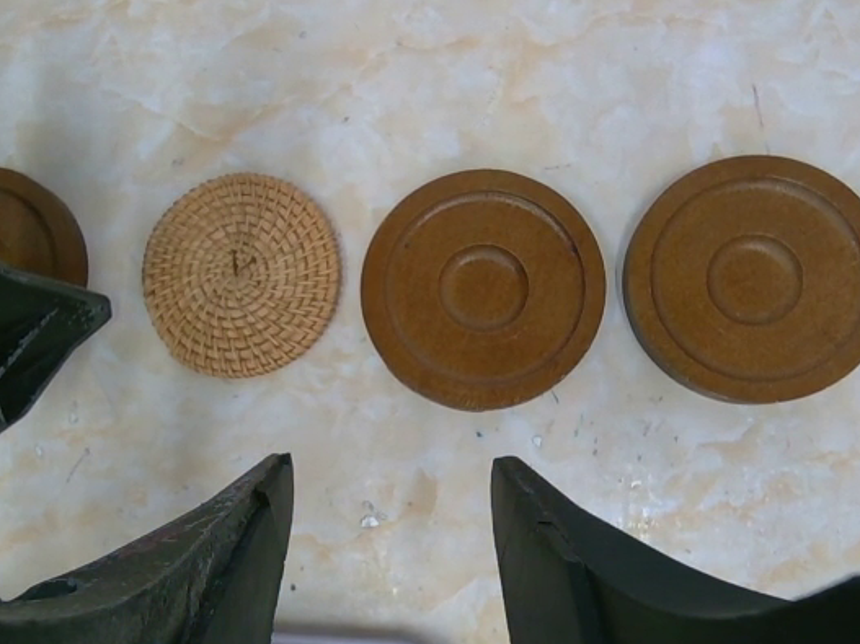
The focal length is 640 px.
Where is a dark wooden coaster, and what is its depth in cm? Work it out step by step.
Position in the image: (758, 281)
Opposite edges: (758, 157), (758, 401)
Apparent size = 401 - 157 = 244 px
Real size: about 10.7 cm
Depth = focal length * real size / apparent size = 640 * 10.7 / 244 = 28.1 cm
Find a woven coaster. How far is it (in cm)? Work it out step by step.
Position in the image: (242, 255)
Opposite edges: (240, 173), (240, 375)
Apparent size = 375 - 173 = 202 px
Real size: about 9.8 cm
Depth = focal length * real size / apparent size = 640 * 9.8 / 202 = 31.0 cm
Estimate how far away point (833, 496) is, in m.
0.272
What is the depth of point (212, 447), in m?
0.302
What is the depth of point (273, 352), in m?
0.299
